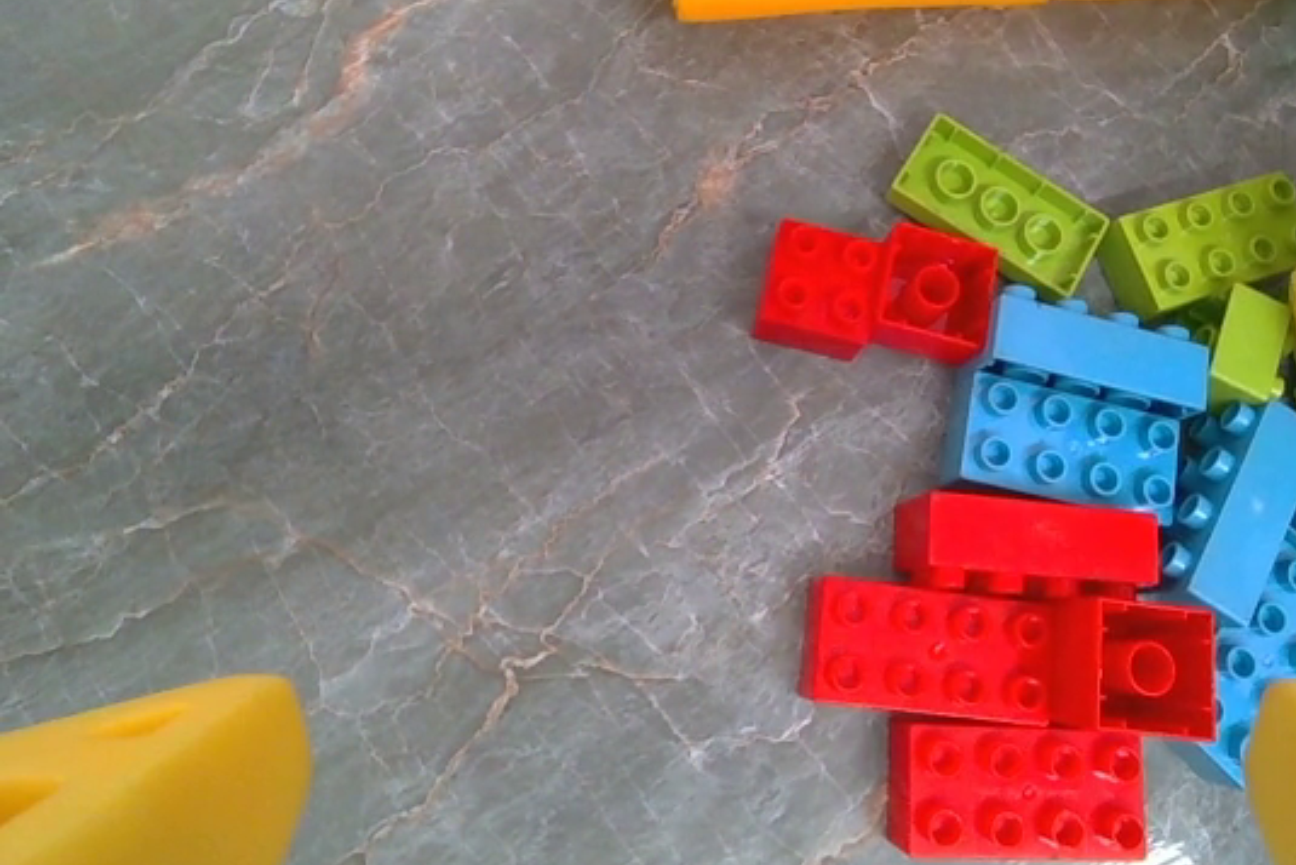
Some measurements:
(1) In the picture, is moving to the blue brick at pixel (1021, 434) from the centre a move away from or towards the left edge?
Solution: away from
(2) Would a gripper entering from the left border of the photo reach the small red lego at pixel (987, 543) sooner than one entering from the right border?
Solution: no
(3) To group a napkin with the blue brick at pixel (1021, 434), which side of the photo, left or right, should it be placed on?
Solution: right
